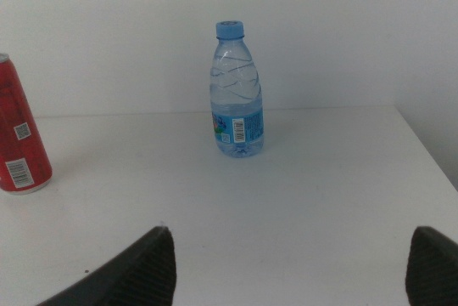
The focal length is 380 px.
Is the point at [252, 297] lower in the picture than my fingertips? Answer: Yes
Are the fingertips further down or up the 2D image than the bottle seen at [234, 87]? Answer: Down
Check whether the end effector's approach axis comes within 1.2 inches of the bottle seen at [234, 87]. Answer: No
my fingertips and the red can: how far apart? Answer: 17 inches
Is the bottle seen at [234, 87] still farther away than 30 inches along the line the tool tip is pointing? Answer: No
